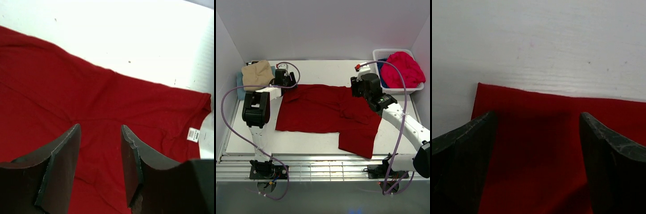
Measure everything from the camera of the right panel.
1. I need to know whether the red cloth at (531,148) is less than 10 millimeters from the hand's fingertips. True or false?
false
